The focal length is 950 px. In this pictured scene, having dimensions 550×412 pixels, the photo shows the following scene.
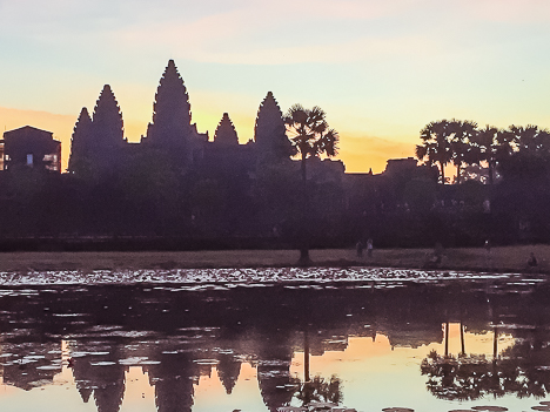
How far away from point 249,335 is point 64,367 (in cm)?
473

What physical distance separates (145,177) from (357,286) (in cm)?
4704

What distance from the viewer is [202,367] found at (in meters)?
13.8

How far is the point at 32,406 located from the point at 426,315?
501 inches

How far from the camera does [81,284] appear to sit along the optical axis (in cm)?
3399

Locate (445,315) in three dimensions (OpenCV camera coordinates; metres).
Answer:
(3.85, 2.48, 21.98)

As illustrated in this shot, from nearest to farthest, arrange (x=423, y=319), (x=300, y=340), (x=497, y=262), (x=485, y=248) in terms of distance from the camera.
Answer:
(x=300, y=340) → (x=423, y=319) → (x=497, y=262) → (x=485, y=248)

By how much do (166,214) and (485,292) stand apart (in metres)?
50.1

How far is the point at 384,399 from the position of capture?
37.8 feet

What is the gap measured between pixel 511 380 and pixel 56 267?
34.8 meters

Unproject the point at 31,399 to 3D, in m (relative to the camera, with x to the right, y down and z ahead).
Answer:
(-2.97, 2.37, 11.40)

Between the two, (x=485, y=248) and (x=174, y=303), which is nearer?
(x=174, y=303)

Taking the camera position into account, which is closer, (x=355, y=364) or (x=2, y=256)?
(x=355, y=364)

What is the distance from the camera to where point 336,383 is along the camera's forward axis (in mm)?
12638

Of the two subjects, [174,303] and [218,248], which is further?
[218,248]

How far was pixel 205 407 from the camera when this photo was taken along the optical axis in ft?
35.9

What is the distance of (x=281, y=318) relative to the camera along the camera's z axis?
21.0 m

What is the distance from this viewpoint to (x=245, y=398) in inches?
454

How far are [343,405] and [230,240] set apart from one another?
155 ft

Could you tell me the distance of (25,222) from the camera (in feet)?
244

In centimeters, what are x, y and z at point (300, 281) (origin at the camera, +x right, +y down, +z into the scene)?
(91, 277, 3522)

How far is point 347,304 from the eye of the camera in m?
24.9

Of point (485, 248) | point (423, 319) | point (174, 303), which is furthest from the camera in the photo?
point (485, 248)
